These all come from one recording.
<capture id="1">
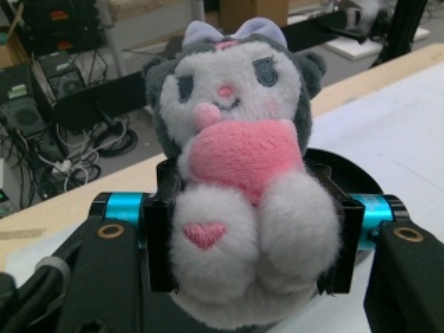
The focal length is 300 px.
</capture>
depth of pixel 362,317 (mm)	262
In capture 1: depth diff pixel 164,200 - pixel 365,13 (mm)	-2034
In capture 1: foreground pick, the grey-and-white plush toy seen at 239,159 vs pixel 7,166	grey-and-white plush toy seen at 239,159
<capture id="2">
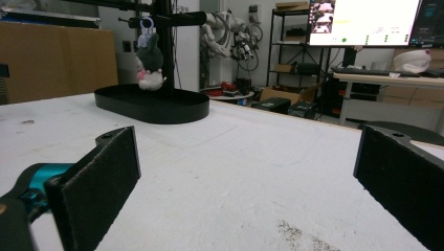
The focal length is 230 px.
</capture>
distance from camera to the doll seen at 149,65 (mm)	507
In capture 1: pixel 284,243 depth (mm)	58
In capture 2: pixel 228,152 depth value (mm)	300
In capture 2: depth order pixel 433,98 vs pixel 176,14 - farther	pixel 433,98
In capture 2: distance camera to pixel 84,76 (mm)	1905
